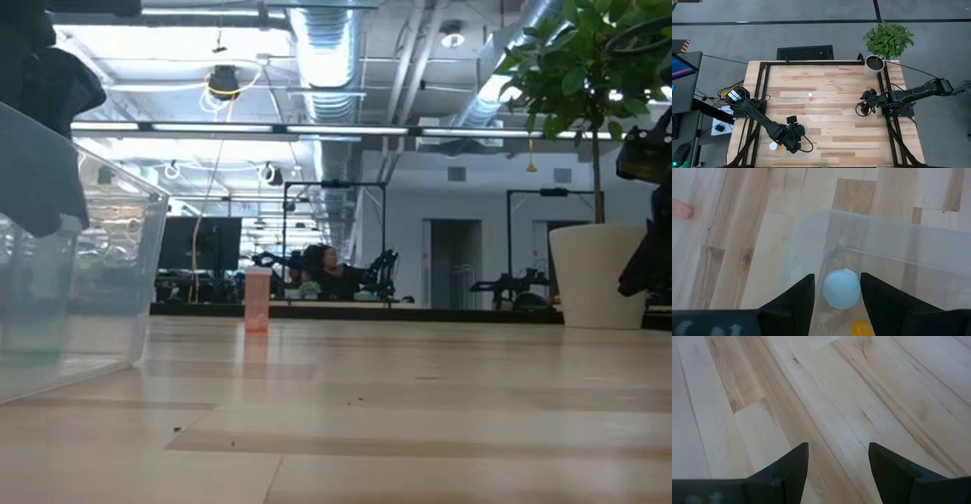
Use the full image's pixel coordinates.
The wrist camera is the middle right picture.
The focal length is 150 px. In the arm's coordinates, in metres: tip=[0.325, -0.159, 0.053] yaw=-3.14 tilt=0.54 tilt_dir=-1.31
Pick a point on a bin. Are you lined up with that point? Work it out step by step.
Bin: pixel (891, 256)
Spot straight below the gripper: (836, 279)
Offset right in the picture ~ 0.056 m
Offset up in the picture ~ 0.024 m
Picture right, in the arm's axes = (cos(yaw), sin(yaw)) = (cos(-3.14), sin(-3.14)) = (-1.000, -0.002)
Picture up, in the arm's axes = (-sin(yaw), cos(yaw)) = (0.002, -1.000)
Move = offset right * picture right + offset up * picture up = 0.056 * (-1.000, -0.002) + 0.024 * (0.002, -1.000) = (-0.056, -0.024) m
Target = tip + move = (0.325, -0.159) + (-0.056, -0.024) = (0.269, -0.183) m
Length of the move = sqrt((-0.056)**2 + (-0.024)**2) = 0.061 m
Lined up (within 0.02 m)? 0.061 >= 0.02, so no
